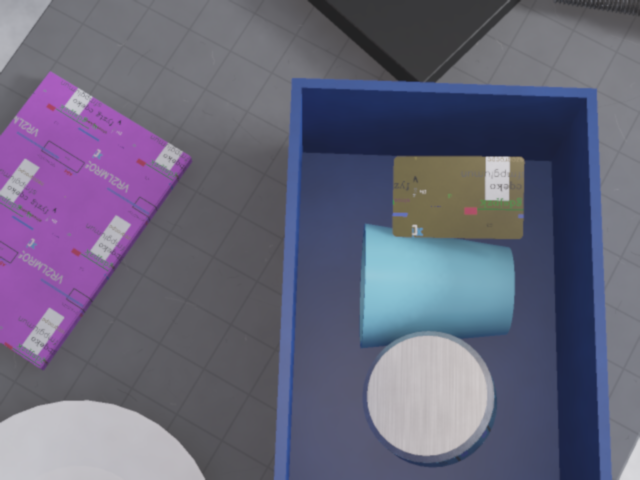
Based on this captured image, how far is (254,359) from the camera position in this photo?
839 millimetres

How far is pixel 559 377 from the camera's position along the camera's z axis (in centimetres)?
82.5

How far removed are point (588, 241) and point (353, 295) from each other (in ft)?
0.59

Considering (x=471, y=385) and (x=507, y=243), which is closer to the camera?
(x=471, y=385)

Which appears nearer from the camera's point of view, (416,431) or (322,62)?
(416,431)

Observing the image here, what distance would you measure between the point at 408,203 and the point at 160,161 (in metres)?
0.20

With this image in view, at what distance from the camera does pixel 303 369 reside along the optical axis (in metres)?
0.83

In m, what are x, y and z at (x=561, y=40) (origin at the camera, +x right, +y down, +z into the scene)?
(0.187, -0.155, 0.915)

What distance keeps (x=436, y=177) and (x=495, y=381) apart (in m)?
0.16

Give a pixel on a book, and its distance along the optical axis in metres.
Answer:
(71, 209), 0.859 metres

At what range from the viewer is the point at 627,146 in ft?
2.92

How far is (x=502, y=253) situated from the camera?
2.596 ft

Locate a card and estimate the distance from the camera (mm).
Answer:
(458, 197), 780 mm

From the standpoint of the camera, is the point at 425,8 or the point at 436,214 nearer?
the point at 436,214

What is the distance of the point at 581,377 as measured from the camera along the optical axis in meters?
0.76

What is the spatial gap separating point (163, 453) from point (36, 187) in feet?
0.72

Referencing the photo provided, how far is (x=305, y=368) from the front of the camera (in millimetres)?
834

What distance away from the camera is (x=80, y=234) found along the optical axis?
2.802ft

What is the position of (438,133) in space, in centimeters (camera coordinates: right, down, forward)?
(8.4, -7.6, 83.7)
